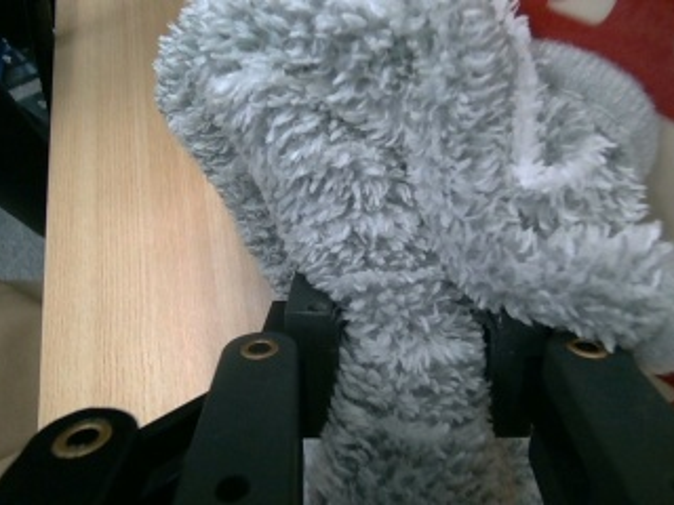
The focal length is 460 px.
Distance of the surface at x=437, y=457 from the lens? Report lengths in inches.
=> 3in from the camera.
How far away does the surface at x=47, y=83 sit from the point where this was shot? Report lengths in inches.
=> It's about 10in away.
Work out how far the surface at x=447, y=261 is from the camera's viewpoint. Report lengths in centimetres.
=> Depth: 8cm.
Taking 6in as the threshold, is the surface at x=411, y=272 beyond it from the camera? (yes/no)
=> no
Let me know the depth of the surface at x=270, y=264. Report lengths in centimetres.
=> About 11cm from the camera.
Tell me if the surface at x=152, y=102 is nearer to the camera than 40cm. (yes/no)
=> yes
